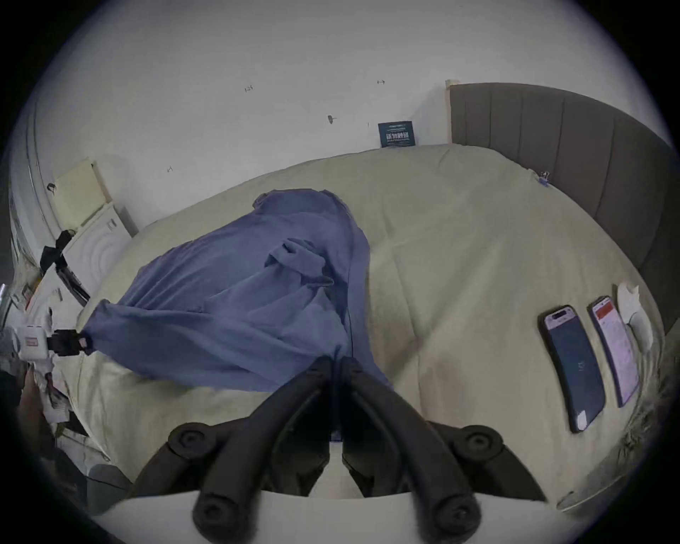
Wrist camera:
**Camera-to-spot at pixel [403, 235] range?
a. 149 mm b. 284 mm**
b.

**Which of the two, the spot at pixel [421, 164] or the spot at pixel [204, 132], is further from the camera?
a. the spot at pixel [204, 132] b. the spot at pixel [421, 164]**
a.

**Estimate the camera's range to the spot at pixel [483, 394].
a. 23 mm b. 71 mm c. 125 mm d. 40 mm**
c.

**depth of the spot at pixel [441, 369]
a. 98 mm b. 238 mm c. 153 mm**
c.

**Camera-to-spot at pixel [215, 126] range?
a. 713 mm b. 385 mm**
a.

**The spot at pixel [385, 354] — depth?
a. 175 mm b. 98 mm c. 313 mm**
a.

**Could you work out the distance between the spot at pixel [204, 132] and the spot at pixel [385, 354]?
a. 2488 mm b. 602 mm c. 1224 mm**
c.

